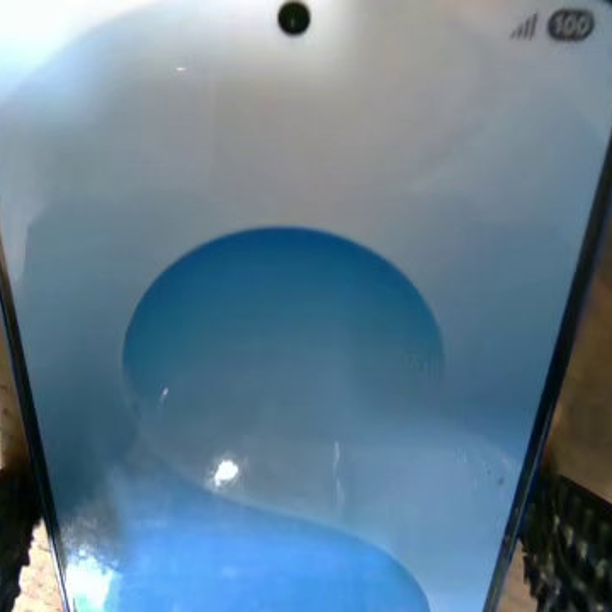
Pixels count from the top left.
**Question:** How far do I need to slide sideways to line up with the phone seen at (294, 340)?
**Answer:** 0.003 m to the right

**Question:** What's the camera depth reading for the phone seen at (294, 340)?
**Answer:** 0.073 m

**Question:** To get the phone seen at (294, 340) straight ahead of the gripper, up or down in its camera view?
**Answer:** up

